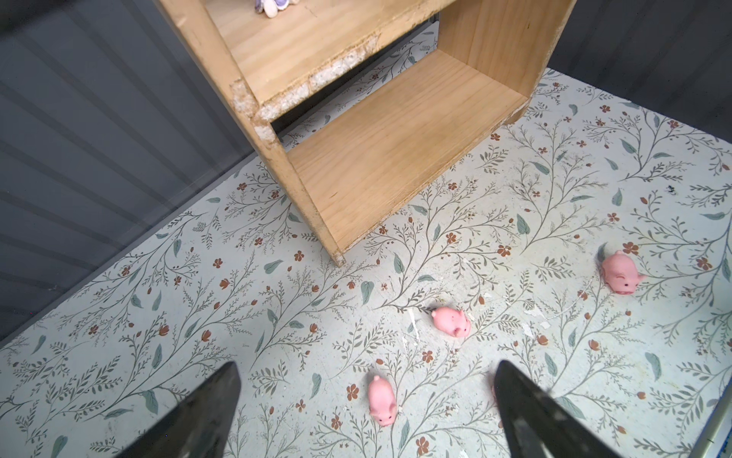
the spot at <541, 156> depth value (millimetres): 435
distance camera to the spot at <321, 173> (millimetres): 400
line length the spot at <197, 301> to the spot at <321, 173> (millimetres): 275
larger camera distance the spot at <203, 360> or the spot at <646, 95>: spot at <646, 95>
